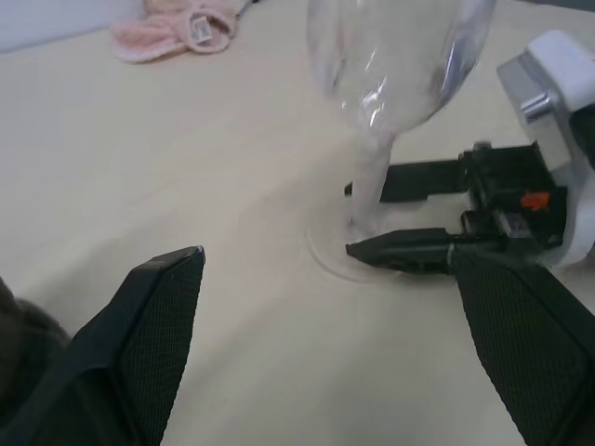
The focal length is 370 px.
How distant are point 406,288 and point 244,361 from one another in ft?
0.316

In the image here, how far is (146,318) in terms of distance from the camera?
0.217 ft

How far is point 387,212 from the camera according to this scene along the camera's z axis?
0.808 feet

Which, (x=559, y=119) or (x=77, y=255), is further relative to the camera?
(x=77, y=255)

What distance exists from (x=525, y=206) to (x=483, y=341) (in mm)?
105

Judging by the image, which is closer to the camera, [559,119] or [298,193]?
[559,119]

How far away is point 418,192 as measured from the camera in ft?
0.760

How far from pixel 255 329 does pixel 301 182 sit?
0.122 metres

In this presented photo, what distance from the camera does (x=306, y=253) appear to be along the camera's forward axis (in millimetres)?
227

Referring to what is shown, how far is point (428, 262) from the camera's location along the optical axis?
19.1cm

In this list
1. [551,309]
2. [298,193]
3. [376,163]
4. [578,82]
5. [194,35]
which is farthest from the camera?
[194,35]

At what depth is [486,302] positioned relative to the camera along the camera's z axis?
85 mm

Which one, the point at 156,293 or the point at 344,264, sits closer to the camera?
the point at 156,293

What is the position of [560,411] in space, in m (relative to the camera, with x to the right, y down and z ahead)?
(0.045, 0.032, 0.062)

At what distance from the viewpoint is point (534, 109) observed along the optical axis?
0.452 ft

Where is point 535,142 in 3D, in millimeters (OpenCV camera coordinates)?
(103, -37, 157)

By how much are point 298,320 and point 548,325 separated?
14.0cm

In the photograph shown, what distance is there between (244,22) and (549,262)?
20.69 inches

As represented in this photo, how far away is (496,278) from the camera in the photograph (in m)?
0.081

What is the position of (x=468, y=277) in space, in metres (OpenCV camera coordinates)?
(0.044, 0.013, 0.094)

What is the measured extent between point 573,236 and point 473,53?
0.284 ft

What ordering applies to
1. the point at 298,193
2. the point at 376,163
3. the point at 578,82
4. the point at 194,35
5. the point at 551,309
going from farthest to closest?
the point at 194,35 → the point at 298,193 → the point at 376,163 → the point at 578,82 → the point at 551,309

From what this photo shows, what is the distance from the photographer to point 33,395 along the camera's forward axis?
5.4 centimetres
